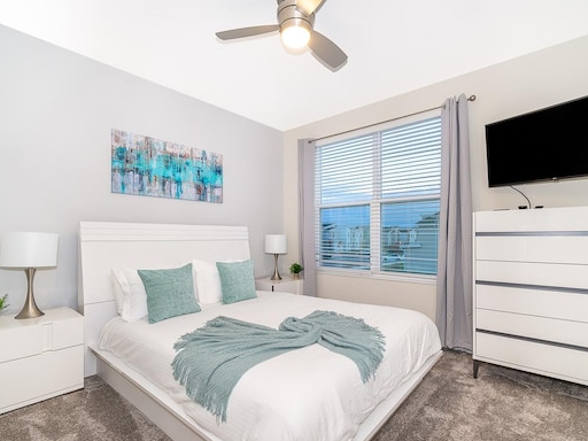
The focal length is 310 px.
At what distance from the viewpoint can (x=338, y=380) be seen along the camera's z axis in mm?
1472

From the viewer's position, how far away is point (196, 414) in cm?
155

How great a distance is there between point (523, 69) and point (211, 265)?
11.5 feet

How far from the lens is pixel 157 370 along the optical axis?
189 cm

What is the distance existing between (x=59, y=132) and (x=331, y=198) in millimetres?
3097

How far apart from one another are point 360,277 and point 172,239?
2303mm

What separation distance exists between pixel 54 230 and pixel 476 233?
3602 millimetres

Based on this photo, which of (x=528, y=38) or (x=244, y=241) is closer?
(x=528, y=38)

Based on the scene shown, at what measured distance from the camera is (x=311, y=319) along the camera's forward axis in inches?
91.5

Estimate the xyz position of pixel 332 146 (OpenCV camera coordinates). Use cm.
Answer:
(55, -104, 443)

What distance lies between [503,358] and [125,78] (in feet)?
13.9

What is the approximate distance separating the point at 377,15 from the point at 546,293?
2422 millimetres

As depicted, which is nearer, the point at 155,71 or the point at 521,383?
the point at 521,383

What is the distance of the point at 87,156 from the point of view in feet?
9.59

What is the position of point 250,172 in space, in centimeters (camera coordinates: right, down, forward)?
(-60, -66, 440)

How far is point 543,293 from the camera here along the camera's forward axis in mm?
2310

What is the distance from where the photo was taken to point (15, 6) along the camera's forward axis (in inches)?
91.4

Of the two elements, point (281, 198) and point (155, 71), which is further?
point (281, 198)

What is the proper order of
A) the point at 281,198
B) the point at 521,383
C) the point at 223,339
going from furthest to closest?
the point at 281,198
the point at 521,383
the point at 223,339

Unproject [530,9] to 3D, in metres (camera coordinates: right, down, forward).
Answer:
(1.75, -1.55, 2.33)

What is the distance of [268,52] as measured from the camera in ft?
9.43

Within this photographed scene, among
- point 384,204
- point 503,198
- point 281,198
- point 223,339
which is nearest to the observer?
point 223,339

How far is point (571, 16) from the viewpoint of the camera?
2.40 m
